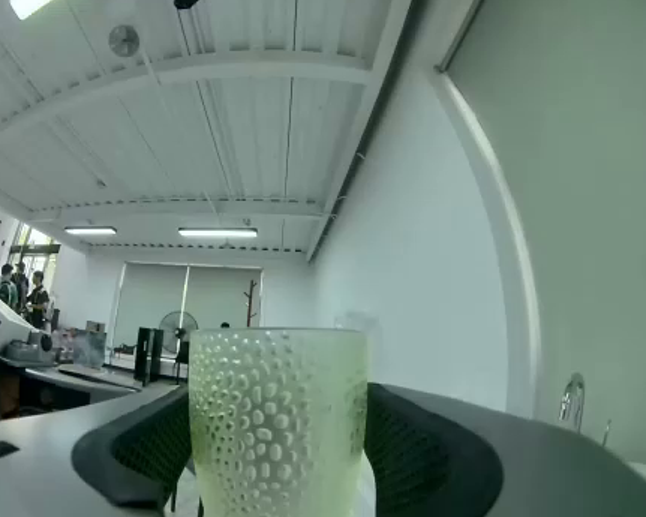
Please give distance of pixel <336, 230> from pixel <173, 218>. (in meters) 2.59
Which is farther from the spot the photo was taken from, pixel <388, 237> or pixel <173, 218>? pixel <173, 218>
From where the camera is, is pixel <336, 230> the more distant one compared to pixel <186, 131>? yes
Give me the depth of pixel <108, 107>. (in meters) 1.22
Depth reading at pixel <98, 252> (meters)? 3.80
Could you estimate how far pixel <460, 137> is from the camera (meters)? 0.87
